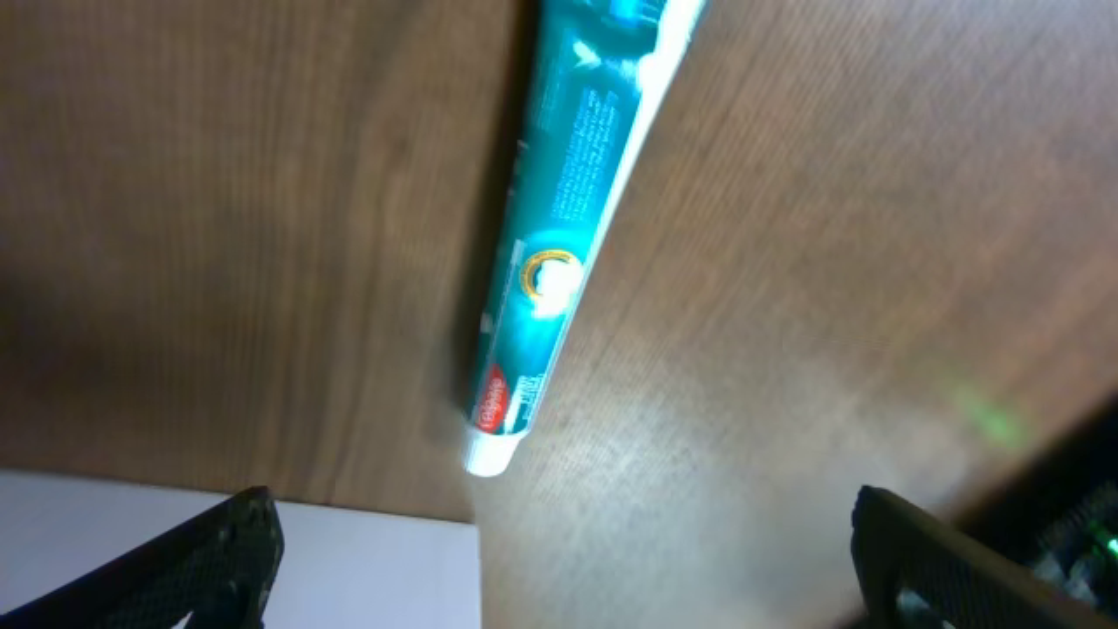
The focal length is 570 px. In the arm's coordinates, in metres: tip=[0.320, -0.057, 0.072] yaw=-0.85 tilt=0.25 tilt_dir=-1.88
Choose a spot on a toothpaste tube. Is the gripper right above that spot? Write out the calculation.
Toothpaste tube: pixel (563, 245)
Spot straight below the gripper: (522, 301)
Offset right in the picture ≈ 0.010 m
Offset up in the picture ≈ 0.015 m
Picture right, in the arm's axes = (cos(yaw), sin(yaw)) = (cos(-0.85), sin(-0.85)) = (0.660, -0.751)
Picture up, in the arm's axes = (-sin(yaw), cos(yaw)) = (0.751, 0.660)
Move = offset right * picture right + offset up * picture up = 0.010 * (0.660, -0.751) + 0.015 * (0.751, 0.660) = (0.018, 0.002) m
New position = tip + move = (0.320, -0.057) + (0.018, 0.002) = (0.338, -0.055) m
Length of the move = sqrt(0.018^2 + 0.002^2) = 0.018 m
Lined up (within 0.02 m)? 0.018 < 0.02, so yes
